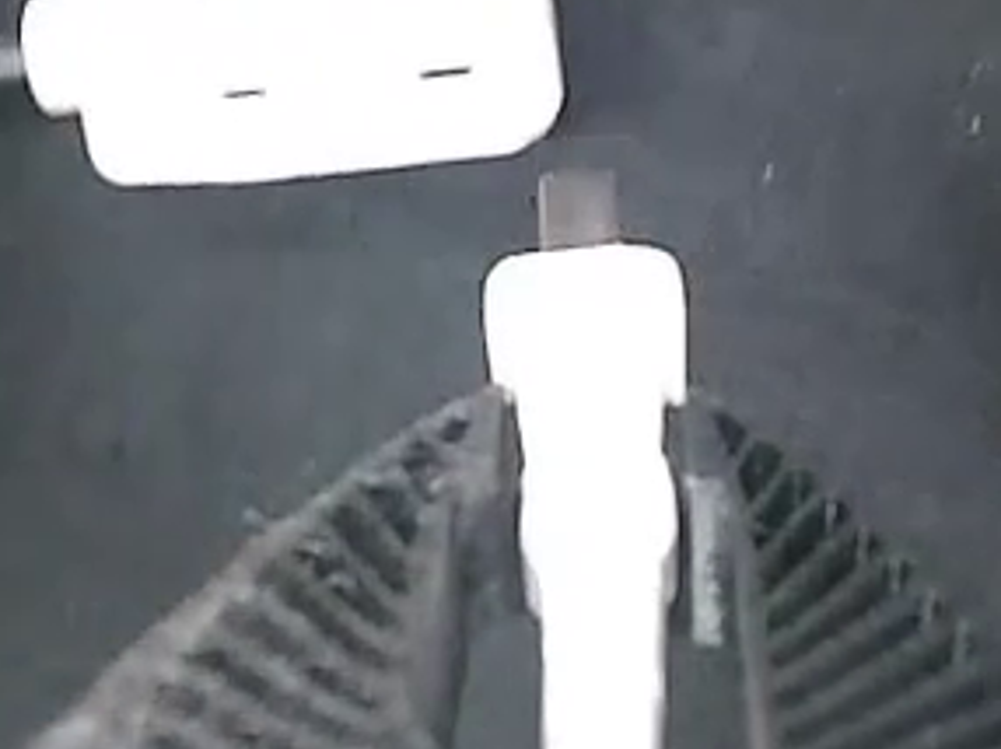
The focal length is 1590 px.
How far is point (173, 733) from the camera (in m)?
0.09
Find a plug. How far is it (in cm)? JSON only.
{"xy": [589, 334], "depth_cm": 12.8}
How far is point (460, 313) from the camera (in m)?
0.19
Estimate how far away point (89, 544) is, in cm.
19.4
